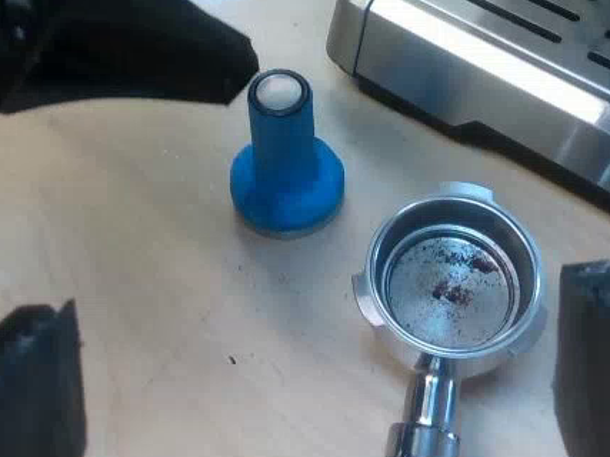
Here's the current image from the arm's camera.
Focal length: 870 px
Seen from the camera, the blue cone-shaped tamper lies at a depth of 359mm.
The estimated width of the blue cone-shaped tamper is 44mm.
